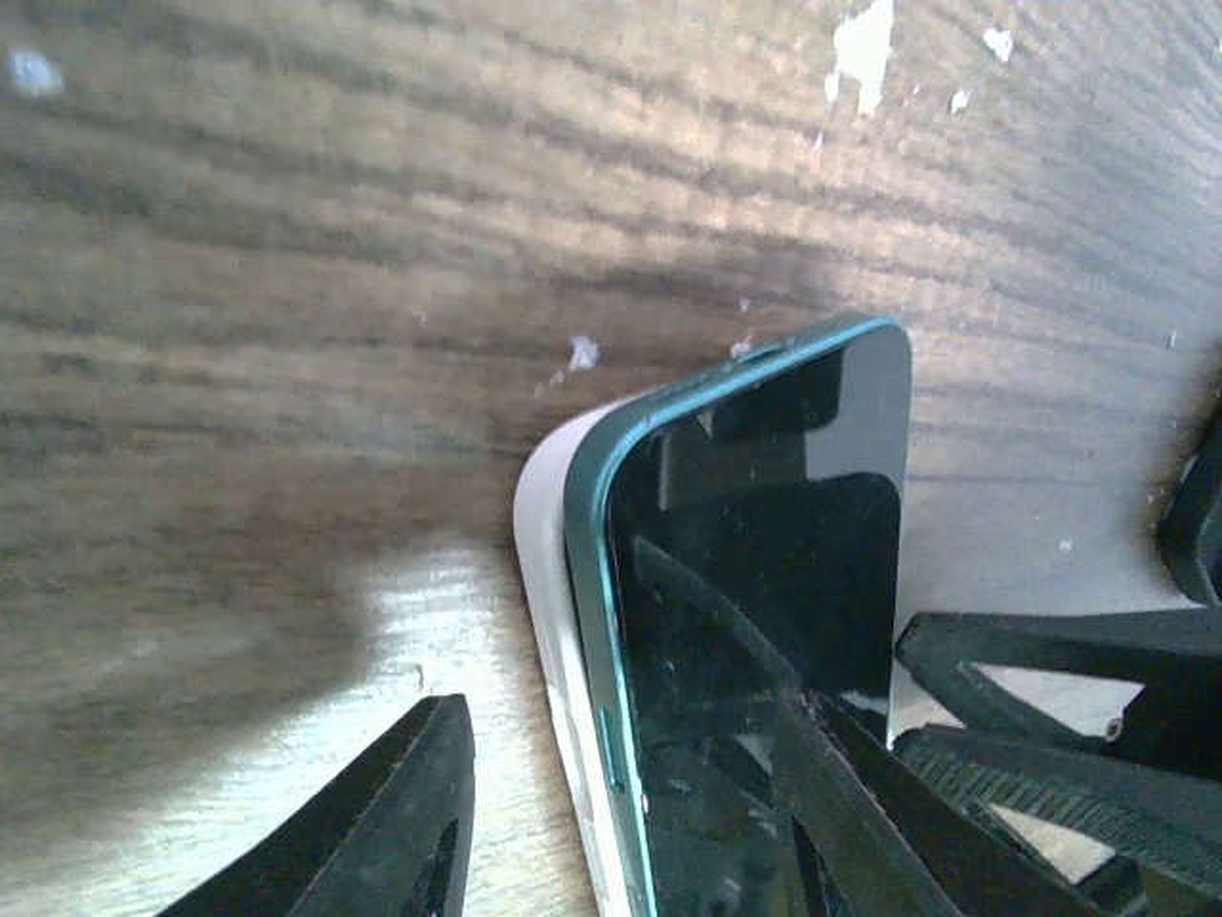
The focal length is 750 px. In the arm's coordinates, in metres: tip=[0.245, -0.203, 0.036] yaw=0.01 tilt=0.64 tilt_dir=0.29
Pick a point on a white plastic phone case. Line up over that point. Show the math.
White plastic phone case: at (541, 486)
Going straight down, the gripper lands at: (559, 683)
Gap right in the image ≈ 0.001 m
Gap up in the image ≈ 0.029 m
Image right, in the arm's axes = (cos(yaw), sin(yaw)) = (cos(0.01), sin(0.01)) = (1.000, 0.010)
Image up, in the arm's axes = (-sin(yaw), cos(yaw)) = (-0.010, 1.000)
Move = gap right × image right + gap up × image up = 0.001 × (1.000, 0.010) + 0.029 × (-0.010, 1.000) = (0.001, 0.029) m
Target = tip + move = (0.245, -0.203) + (0.001, 0.029) = (0.246, -0.174) m
Distance to move = √(0.001² + 0.029²) = 0.029 m
Lined up before moving (within 0.02 m)? 0.029 ≥ 0.02, so no
